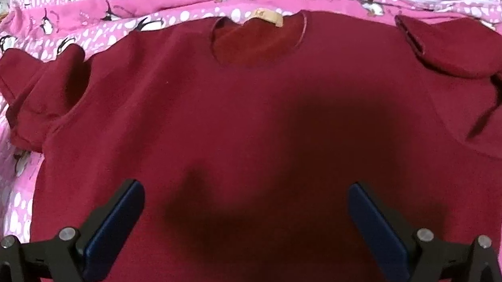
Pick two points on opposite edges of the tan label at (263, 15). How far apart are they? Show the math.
Actual size ≈ 3.5 cm
Edge pixels: (251, 12), (283, 20)
Apparent size = √((283 − 251)² + (20 − 12)²) = 33 px
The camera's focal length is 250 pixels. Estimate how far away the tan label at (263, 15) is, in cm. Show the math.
Depth = focal length × actual size ÷ apparent size = 250 × 3.5 ÷ 33 = 26.5 cm
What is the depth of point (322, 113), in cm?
16.7
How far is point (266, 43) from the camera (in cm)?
22.9
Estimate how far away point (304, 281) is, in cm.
10.4
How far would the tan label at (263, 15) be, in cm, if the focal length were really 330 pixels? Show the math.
Depth = focal length × actual size ÷ apparent size = 330 × 3.5 ÷ 33 = 35.0 cm
